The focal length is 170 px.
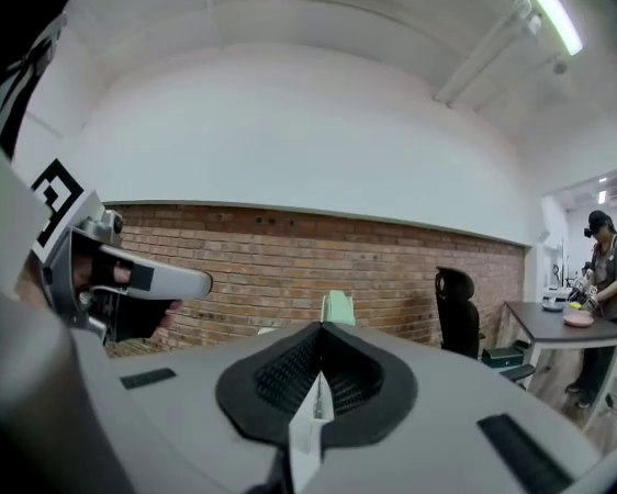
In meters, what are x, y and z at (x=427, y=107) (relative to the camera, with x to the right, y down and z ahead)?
(1.033, -1.260, 0.982)

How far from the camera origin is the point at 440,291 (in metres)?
0.737

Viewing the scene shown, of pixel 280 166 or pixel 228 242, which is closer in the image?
pixel 280 166

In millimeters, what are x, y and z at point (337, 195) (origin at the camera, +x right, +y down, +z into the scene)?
(153, -274, 854)

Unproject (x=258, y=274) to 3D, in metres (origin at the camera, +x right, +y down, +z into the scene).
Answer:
(-0.284, 0.158, 0.923)

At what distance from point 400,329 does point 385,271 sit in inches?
16.62

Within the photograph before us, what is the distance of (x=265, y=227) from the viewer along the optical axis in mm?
948

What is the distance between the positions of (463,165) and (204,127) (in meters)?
1.967

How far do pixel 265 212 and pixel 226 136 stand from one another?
526 millimetres

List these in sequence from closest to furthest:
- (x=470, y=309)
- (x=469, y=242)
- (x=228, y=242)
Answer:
(x=470, y=309) → (x=228, y=242) → (x=469, y=242)

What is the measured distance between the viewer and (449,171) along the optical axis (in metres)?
0.935

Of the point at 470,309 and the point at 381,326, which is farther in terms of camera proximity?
the point at 381,326

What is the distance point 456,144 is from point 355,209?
1.234 meters

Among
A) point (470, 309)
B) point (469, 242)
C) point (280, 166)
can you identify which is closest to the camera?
point (470, 309)

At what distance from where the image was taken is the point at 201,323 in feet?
2.852

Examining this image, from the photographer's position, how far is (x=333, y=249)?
3.168 feet

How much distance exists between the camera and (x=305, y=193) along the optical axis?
0.842 metres

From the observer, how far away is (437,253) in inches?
40.16

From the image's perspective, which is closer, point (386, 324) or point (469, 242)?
point (386, 324)

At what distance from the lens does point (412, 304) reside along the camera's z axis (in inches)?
38.23

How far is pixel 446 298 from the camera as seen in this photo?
2.257 ft

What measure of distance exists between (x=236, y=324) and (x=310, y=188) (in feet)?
2.856

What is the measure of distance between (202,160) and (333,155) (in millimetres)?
759
